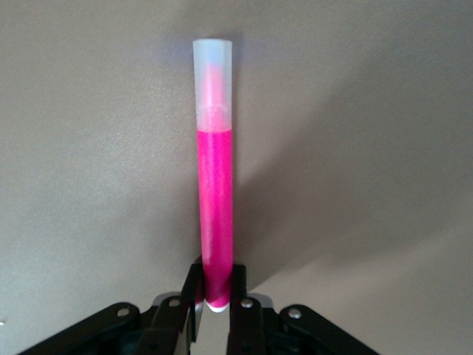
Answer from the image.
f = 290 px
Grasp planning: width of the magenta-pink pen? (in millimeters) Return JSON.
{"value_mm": 15}
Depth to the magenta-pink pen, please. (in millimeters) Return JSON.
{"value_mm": 108}
